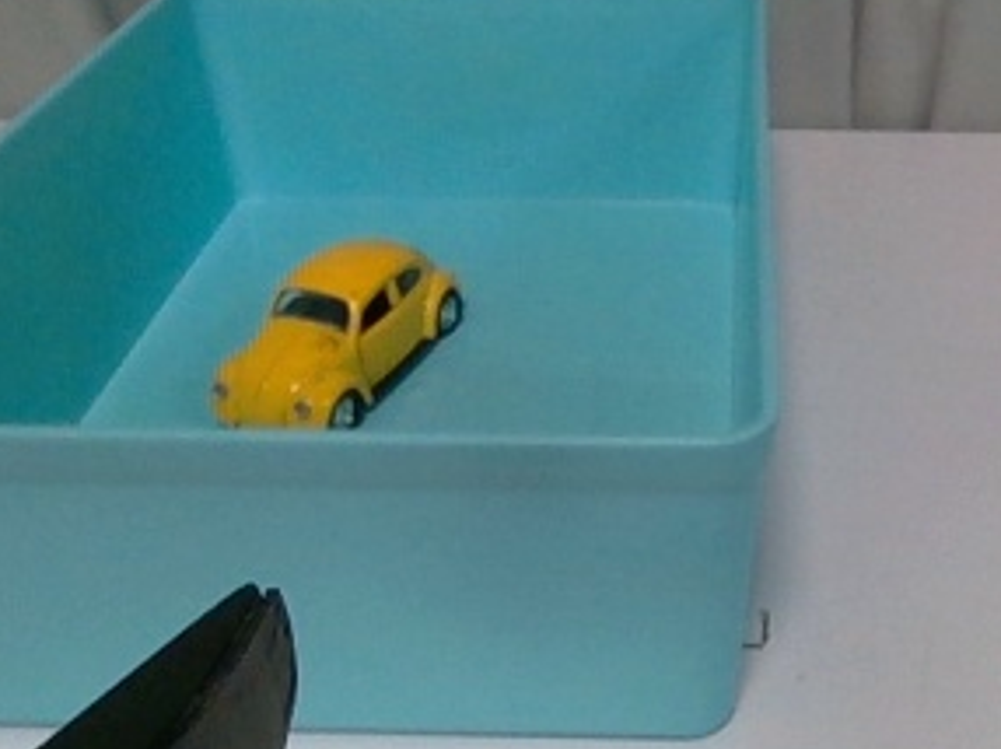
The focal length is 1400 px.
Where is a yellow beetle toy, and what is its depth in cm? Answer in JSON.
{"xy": [341, 337], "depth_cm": 45.3}
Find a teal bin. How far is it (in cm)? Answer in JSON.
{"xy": [467, 579], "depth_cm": 32.3}
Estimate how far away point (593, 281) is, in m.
0.575
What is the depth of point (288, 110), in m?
0.607
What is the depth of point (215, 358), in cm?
51.8
